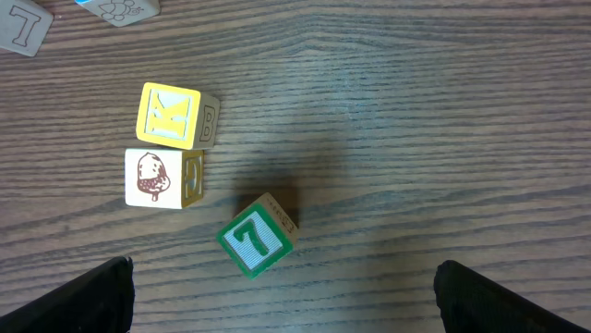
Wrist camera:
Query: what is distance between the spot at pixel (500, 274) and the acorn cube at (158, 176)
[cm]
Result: 19 cm.
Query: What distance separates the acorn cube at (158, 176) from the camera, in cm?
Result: 15 cm.
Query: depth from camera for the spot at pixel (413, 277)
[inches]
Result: 7 in.
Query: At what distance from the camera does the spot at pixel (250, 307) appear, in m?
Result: 0.18 m.
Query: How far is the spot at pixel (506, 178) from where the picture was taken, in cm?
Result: 16 cm.
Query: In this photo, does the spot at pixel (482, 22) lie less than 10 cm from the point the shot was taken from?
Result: No.
